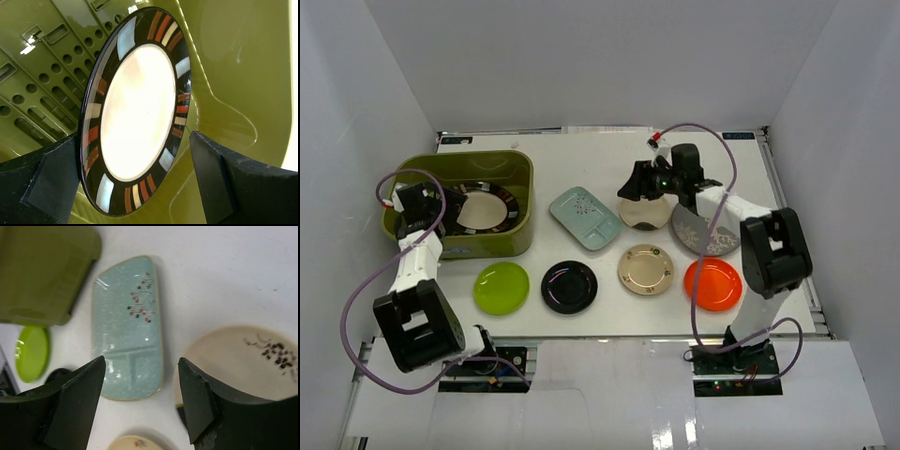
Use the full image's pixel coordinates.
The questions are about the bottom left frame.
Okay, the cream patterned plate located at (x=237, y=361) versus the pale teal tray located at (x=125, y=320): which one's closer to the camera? The cream patterned plate.
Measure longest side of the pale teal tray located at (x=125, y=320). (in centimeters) 22.1 centimeters.
